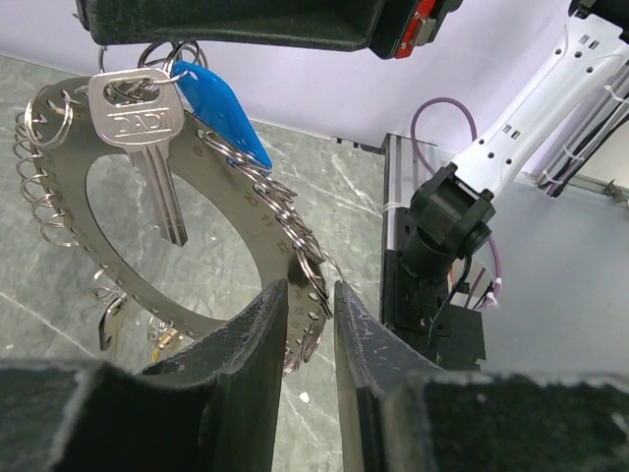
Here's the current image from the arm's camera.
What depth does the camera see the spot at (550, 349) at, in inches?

about 20.0 in

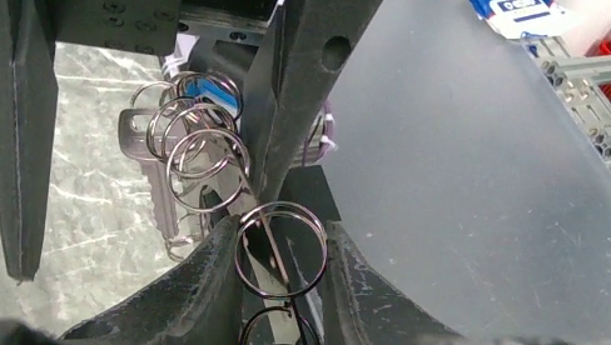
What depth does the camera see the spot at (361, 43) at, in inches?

about 27.0 in

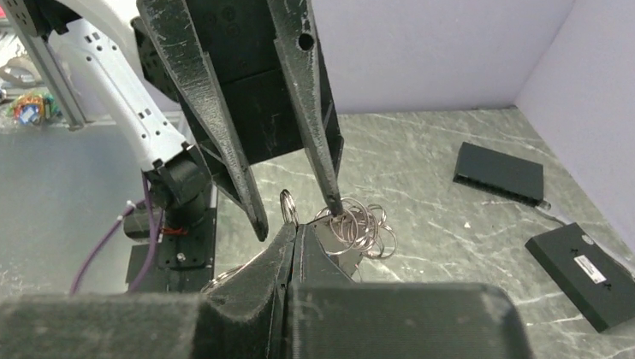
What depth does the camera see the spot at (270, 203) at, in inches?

about 26.0 in

